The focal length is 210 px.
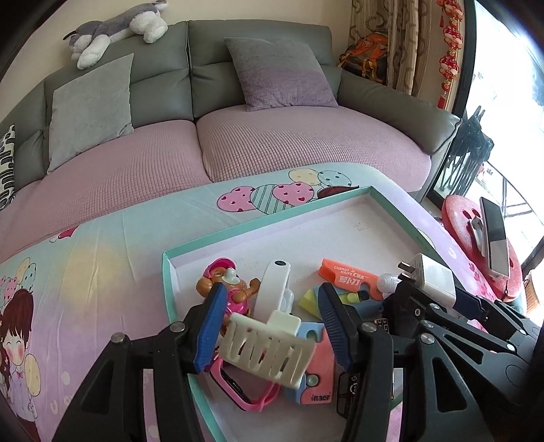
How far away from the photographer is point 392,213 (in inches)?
9.91

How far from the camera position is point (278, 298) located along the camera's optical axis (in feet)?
0.498

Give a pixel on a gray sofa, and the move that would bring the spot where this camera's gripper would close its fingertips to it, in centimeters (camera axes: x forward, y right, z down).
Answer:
[237,85], offset (53.3, -13.1, -62.2)

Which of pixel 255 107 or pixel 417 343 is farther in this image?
pixel 255 107

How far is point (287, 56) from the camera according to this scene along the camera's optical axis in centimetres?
60.6

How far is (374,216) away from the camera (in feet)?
0.898

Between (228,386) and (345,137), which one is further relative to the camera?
(345,137)

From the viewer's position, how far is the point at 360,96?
2.524 feet

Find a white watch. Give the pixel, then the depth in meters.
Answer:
(273, 289), 0.155 meters

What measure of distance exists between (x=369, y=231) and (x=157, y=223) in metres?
0.289

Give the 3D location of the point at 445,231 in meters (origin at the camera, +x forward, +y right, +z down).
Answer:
(0.267, 0.300, -0.005)

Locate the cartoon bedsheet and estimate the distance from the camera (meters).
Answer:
(101, 272), 0.201 meters

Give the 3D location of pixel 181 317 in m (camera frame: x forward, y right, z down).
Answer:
(0.171, -0.084, 0.077)

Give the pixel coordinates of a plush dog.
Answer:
[115,30]

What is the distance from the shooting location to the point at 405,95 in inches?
25.33

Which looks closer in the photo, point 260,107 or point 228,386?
point 228,386

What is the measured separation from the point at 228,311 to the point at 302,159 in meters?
0.373

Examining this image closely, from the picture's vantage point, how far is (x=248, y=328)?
115 mm

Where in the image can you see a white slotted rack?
[265, 350]

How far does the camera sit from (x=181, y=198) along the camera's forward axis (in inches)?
11.81

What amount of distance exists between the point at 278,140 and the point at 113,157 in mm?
440

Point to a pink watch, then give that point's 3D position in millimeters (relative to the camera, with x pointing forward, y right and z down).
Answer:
(245, 390), at (137, -21, 130)
